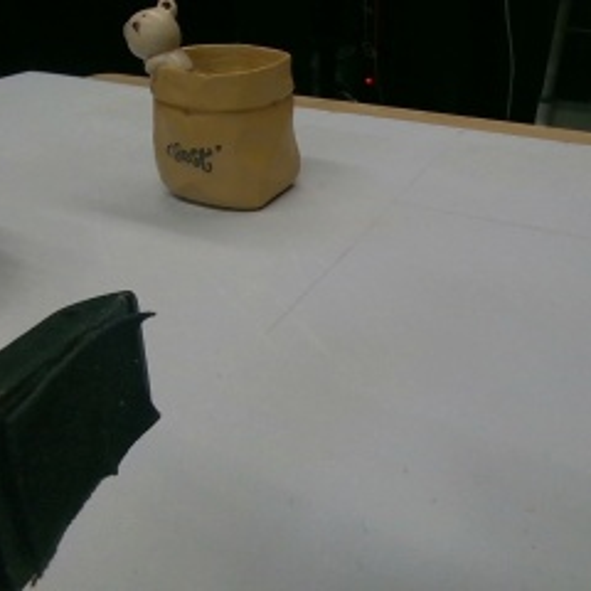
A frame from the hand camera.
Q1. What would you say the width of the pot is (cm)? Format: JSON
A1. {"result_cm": 7.8}

